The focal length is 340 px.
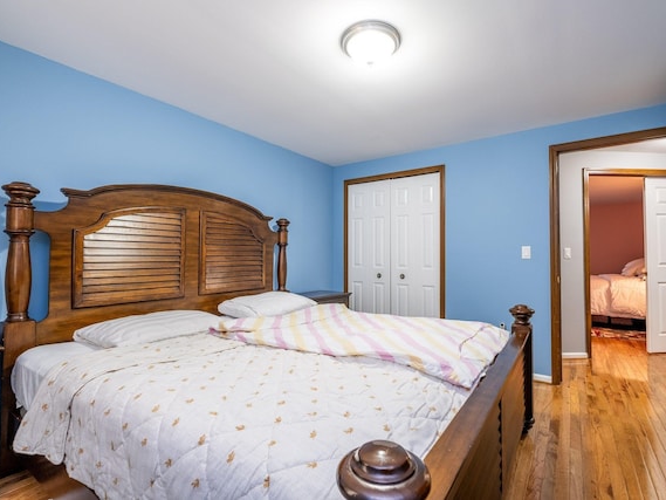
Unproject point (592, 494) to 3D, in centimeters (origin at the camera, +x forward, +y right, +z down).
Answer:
(159, 125, 117)

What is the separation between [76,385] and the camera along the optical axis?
54.6 inches

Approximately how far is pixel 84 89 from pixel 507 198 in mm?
3472

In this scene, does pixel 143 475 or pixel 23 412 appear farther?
pixel 23 412

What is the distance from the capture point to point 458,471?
775 mm

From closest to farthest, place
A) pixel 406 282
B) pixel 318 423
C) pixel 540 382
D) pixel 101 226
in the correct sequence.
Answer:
1. pixel 318 423
2. pixel 101 226
3. pixel 540 382
4. pixel 406 282

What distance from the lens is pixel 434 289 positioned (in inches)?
146

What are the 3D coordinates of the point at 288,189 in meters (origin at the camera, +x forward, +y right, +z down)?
(3.80, -0.49, -0.67)

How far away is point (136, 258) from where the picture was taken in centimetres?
238

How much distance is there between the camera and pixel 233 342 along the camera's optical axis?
1.93m

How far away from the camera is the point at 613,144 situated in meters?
2.75

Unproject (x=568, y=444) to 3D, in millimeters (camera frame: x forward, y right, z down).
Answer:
(2023, 1433, 1183)

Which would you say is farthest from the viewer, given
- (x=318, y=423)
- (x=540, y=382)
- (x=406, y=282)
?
(x=406, y=282)

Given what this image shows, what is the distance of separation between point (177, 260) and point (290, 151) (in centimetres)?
185

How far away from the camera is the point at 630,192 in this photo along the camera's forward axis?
595cm

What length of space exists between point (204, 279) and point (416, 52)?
220 cm

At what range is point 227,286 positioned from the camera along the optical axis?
2958 millimetres

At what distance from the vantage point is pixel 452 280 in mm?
3555

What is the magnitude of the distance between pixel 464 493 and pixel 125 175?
2644 millimetres

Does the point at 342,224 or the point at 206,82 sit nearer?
the point at 206,82

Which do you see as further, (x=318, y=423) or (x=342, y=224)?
(x=342, y=224)

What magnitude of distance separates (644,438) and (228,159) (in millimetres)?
3682

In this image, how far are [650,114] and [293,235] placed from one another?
3.32m
